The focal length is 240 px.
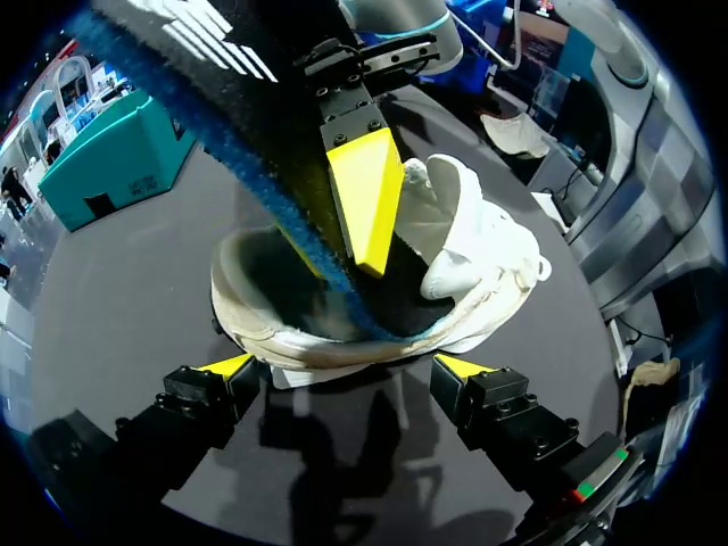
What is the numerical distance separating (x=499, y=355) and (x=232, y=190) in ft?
1.171

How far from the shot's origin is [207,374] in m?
0.068

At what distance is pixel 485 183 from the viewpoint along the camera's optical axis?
33.2 cm

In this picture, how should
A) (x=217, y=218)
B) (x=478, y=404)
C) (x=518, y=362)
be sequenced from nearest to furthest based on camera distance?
(x=478, y=404) < (x=518, y=362) < (x=217, y=218)

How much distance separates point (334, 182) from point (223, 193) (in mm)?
265

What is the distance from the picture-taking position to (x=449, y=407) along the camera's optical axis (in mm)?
78

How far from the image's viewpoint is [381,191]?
0.065 metres

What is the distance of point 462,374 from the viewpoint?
0.255ft

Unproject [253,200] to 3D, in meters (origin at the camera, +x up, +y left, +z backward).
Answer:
(0.085, 0.123, -0.260)

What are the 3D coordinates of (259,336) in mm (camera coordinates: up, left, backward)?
(-28, 43, -98)

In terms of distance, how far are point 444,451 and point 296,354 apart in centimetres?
15.1

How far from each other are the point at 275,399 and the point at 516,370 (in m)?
0.221

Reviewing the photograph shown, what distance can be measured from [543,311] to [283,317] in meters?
0.282

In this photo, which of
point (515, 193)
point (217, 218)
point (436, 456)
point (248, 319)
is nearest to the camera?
point (248, 319)

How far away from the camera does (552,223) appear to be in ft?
1.026

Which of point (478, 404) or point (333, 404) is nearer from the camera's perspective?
point (478, 404)

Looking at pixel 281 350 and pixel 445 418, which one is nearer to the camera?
pixel 281 350

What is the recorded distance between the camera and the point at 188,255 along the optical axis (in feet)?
0.699

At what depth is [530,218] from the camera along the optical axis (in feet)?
1.001

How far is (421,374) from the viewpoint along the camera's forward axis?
180 mm

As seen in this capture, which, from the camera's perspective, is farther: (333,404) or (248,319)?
(333,404)

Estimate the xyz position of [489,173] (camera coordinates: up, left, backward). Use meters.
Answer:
(0.176, -0.236, -0.354)

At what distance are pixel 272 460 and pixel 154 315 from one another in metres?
0.174
